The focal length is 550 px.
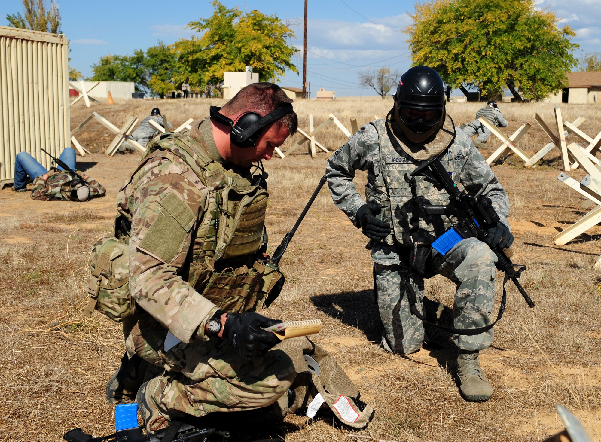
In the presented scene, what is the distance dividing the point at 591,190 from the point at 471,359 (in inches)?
180

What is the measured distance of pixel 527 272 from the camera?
615 centimetres

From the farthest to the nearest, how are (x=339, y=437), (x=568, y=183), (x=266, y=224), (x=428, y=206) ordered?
(x=266, y=224) > (x=568, y=183) > (x=428, y=206) > (x=339, y=437)

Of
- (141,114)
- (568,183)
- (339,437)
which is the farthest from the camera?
(141,114)

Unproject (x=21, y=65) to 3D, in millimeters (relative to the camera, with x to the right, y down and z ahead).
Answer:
(-6134, -3432, 12203)

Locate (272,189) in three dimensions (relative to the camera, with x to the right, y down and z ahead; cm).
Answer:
(-61, -67, 1190)

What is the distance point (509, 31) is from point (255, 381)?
43.2m

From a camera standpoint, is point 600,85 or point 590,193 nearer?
point 590,193

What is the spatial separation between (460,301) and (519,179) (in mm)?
10209

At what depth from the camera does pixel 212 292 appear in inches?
112

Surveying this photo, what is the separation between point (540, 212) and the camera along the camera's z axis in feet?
32.4

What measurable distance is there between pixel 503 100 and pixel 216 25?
23.9 m

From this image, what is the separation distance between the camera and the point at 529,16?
4134 centimetres

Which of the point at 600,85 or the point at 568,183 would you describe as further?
the point at 600,85

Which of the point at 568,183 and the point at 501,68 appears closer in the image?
the point at 568,183

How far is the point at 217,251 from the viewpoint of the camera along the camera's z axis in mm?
2805

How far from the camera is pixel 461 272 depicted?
3.89 m

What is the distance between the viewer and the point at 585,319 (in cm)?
482

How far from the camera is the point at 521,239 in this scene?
26.3 feet

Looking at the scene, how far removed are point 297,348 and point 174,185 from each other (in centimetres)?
132

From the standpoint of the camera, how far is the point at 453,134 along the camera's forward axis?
14.1 ft

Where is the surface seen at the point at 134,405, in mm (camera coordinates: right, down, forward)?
(-931, 1031, 3104)

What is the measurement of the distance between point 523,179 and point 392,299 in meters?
10.1
